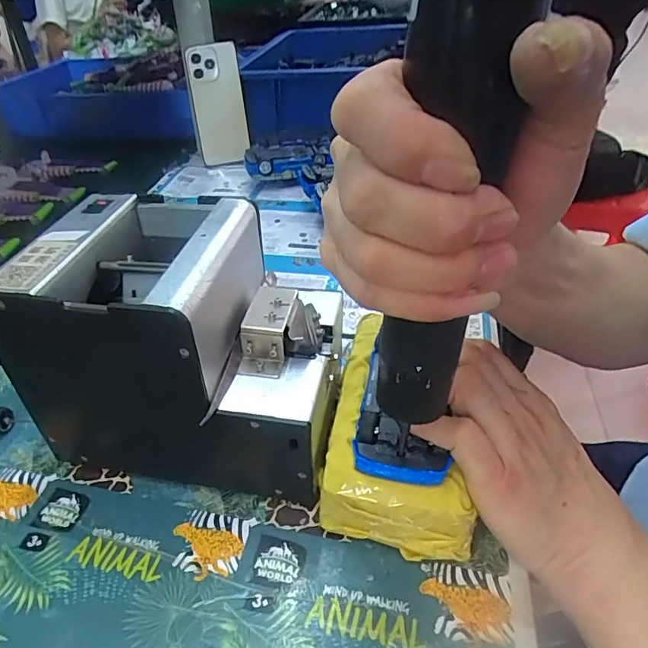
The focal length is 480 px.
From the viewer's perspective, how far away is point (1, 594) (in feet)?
0.803

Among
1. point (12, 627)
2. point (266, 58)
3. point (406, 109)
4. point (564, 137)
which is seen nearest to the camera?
point (406, 109)

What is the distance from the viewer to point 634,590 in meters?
0.240

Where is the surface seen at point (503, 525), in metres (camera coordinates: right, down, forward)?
(0.091, 0.105, 0.255)

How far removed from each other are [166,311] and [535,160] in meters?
0.155

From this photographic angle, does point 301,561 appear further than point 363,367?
No

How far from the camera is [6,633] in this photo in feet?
0.752

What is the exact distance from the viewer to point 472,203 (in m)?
0.161

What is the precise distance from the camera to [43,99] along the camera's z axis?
3.097ft

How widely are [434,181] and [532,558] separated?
0.206 metres

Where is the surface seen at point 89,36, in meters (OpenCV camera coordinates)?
(-0.812, -0.981, 1.661)

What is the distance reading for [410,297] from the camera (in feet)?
0.596

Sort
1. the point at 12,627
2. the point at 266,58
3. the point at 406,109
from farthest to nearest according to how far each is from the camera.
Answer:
the point at 266,58 → the point at 12,627 → the point at 406,109

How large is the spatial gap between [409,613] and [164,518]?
15.2 centimetres

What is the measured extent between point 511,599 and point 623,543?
0.061 m

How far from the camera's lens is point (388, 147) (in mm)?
156

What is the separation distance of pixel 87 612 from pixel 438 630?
186 millimetres

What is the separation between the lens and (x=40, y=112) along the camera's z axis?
0.949 metres

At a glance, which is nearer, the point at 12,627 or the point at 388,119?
the point at 388,119

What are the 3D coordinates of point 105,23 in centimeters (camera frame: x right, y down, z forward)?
(-76.4, -103.6, 169.0)

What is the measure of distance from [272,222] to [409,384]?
0.429 m

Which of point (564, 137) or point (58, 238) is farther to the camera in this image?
point (58, 238)

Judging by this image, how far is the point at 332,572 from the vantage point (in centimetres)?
26.3
